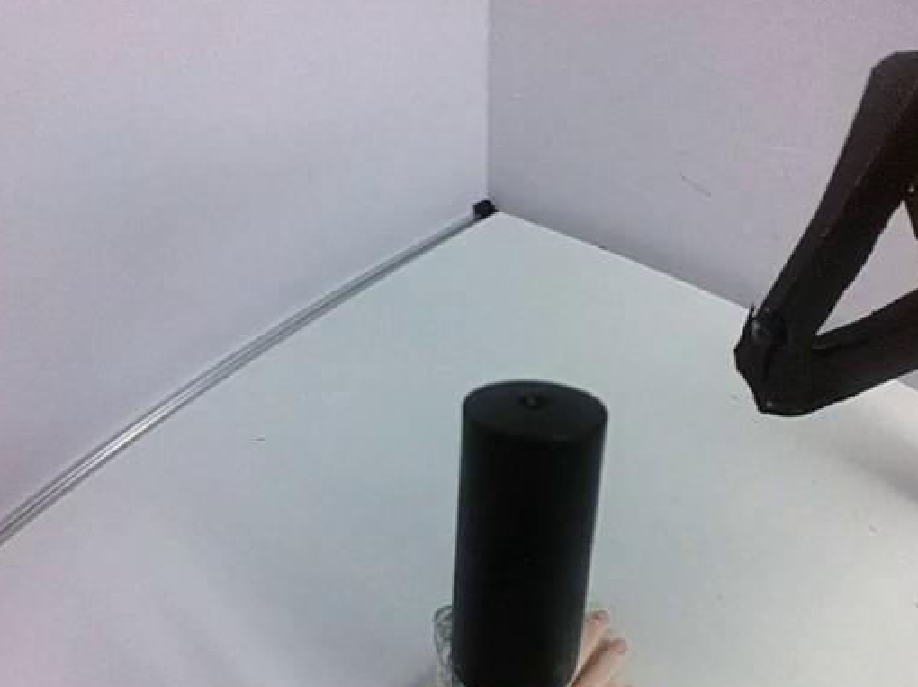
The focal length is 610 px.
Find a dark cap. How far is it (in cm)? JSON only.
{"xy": [533, 434], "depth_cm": 5.9}
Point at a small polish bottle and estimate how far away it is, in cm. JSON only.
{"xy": [510, 628], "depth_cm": 6.5}
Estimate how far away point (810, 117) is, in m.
0.526
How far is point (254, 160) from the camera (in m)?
0.529
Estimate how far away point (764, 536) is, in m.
0.440
